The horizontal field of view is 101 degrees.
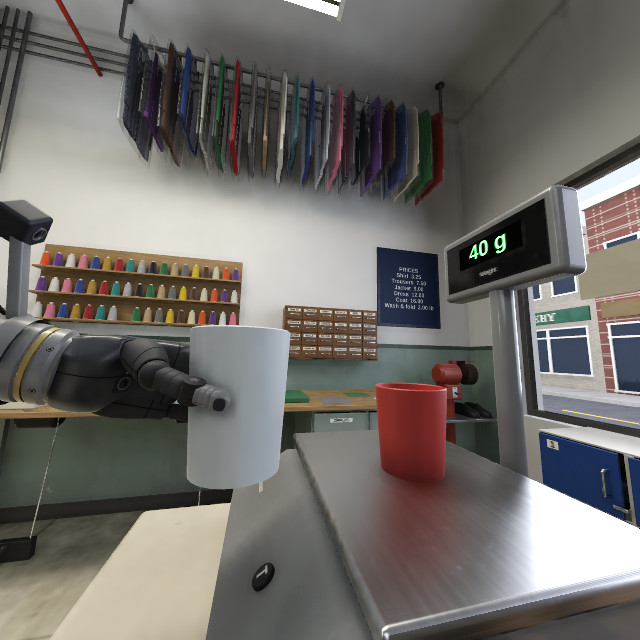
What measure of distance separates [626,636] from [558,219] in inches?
12.87

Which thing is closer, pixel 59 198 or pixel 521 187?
pixel 59 198

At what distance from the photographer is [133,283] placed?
2.095m

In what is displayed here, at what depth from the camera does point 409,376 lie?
100.51 inches

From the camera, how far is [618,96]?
1679 millimetres

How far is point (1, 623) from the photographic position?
111.2 centimetres

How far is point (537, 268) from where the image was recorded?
0.294 metres

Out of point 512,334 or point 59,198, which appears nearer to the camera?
point 512,334

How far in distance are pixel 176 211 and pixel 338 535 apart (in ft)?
8.688

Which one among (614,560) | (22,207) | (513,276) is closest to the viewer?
(614,560)

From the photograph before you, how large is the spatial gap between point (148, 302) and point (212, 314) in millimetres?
507

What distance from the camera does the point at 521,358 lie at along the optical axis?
7.444ft

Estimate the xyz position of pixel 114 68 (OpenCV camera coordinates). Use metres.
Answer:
(-1.792, -2.193, 2.292)

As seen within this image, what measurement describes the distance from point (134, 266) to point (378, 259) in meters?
2.131

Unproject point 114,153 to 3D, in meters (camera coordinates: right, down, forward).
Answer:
(-1.722, -1.395, 2.203)

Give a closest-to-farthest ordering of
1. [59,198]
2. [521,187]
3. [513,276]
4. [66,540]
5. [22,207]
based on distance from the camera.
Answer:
[22,207] < [513,276] < [66,540] < [59,198] < [521,187]

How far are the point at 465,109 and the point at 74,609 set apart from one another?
4.167 meters

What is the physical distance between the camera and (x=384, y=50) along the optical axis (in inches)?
93.64

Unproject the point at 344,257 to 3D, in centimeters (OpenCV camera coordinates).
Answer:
(23.8, -60.8, 255.9)

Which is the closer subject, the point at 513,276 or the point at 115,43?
the point at 513,276

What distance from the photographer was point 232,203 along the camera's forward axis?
2376mm

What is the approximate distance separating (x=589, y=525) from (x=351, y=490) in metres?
0.182

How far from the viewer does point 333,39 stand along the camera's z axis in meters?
2.304
